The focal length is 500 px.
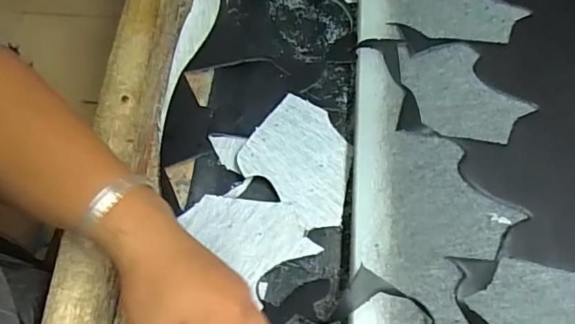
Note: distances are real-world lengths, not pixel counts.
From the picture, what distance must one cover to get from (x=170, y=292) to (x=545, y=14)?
44.5 cm

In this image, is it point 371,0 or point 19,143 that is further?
point 371,0

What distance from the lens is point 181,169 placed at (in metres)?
0.450

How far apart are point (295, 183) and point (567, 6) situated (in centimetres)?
32.6

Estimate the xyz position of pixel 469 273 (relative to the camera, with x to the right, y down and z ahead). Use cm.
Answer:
(14.3, 8.8, 39.4)

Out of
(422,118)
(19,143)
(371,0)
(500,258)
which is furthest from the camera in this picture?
(371,0)

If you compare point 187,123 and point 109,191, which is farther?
point 187,123

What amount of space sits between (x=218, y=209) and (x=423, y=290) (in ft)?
0.592

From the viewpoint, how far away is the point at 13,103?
1.052 feet

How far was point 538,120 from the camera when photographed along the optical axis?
1.481ft

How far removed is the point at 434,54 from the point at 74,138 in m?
0.333

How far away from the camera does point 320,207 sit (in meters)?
0.452

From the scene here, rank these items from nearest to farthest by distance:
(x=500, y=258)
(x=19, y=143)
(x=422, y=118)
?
1. (x=19, y=143)
2. (x=500, y=258)
3. (x=422, y=118)

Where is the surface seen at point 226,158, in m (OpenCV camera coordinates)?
(-0.056, -0.003, 0.456)

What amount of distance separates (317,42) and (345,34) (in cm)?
3.4

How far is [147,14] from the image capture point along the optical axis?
1.570 ft

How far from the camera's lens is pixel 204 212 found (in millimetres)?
426

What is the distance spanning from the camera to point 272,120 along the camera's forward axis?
478mm

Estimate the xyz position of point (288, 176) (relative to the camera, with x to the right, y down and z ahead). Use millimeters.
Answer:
(1, 13, 459)

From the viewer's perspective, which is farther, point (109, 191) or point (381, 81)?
point (381, 81)

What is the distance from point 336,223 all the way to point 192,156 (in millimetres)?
142

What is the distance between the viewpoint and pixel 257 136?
18.30 inches

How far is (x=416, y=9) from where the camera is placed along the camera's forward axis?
0.506 meters
